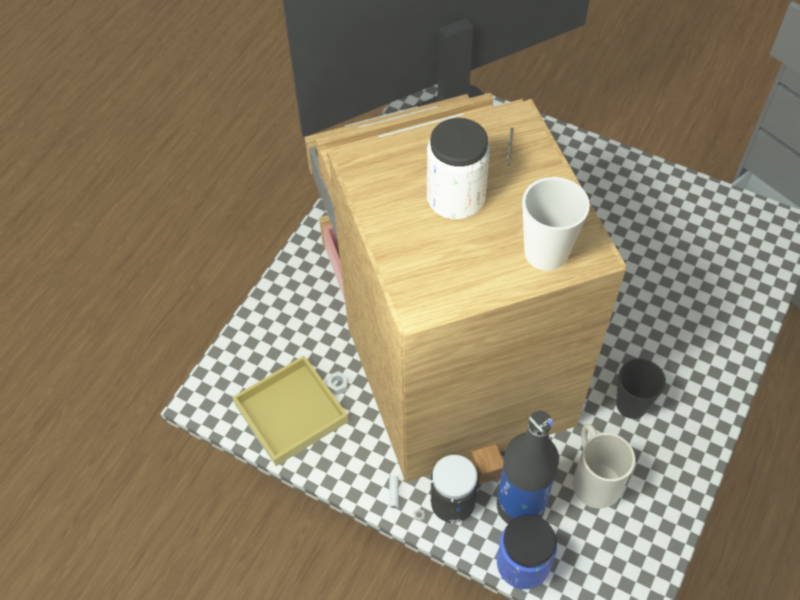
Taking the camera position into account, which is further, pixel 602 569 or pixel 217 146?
pixel 217 146

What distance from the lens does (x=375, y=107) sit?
1.812 meters

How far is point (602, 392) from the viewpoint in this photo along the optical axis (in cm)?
165.8

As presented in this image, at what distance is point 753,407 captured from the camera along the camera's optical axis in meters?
2.574

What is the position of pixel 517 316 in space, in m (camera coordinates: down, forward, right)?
(0.021, 1.250, 0.148)

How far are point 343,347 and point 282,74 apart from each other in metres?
1.762

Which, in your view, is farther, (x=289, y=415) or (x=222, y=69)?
(x=222, y=69)

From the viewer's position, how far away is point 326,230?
1757mm

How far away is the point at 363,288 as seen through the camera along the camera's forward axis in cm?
139.8

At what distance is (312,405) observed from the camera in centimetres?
164.9

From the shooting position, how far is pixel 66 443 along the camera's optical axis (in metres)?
2.547

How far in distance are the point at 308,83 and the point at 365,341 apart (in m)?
0.461

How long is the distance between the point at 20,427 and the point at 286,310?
1.174 m

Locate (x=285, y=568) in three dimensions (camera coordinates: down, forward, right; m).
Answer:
(0.638, 2.363, -0.272)

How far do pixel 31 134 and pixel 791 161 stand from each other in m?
2.249

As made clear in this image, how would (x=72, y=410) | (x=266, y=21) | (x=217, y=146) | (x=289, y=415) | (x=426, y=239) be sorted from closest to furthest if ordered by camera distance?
1. (x=426, y=239)
2. (x=289, y=415)
3. (x=72, y=410)
4. (x=217, y=146)
5. (x=266, y=21)

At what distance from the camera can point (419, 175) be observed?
4.365 ft
